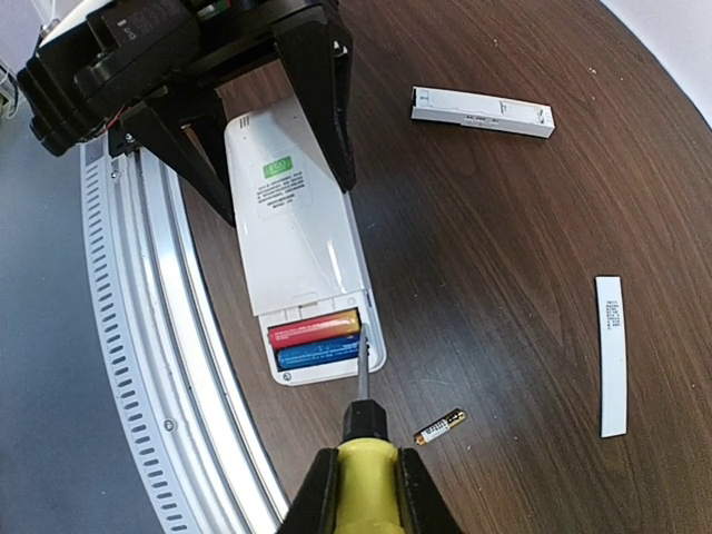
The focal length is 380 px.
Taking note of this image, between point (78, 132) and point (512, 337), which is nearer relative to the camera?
point (78, 132)

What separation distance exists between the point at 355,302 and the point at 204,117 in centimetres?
12.0

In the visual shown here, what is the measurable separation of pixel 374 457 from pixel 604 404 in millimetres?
304

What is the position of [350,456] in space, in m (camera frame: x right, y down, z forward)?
(-0.002, 0.045, 0.080)

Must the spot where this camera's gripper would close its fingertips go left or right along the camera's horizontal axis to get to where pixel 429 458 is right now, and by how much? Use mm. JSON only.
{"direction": "right", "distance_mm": 54}

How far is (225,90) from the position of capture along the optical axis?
1.270ft

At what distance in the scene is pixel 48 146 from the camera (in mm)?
67

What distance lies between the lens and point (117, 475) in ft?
0.875

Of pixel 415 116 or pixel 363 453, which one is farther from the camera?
pixel 415 116

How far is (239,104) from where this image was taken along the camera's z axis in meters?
0.380

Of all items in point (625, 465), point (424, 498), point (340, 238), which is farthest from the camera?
point (625, 465)

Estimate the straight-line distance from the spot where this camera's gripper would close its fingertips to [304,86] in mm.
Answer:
129

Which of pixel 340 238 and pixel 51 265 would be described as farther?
pixel 51 265

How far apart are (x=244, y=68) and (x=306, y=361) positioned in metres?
0.141

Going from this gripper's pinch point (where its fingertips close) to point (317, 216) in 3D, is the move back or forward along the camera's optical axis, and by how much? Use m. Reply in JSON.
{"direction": "forward", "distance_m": 0.070}

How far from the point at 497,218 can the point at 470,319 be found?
3.90 inches

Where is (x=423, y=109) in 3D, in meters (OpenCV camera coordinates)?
(0.061, -0.151, 0.345)

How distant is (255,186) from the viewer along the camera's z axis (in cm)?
17.0

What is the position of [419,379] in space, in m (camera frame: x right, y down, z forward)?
(0.048, 0.093, 0.294)

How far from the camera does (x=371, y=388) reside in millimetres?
294

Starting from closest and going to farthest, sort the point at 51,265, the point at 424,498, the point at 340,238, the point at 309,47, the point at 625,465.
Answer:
the point at 424,498, the point at 309,47, the point at 340,238, the point at 625,465, the point at 51,265

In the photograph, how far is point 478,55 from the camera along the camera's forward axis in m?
0.396

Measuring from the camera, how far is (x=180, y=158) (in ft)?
0.495

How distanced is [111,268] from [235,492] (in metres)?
0.246

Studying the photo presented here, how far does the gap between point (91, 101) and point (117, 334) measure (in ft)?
1.048

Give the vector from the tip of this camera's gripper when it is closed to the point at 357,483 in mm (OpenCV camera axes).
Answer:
(-2, -7, -19)

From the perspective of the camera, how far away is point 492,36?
407 mm
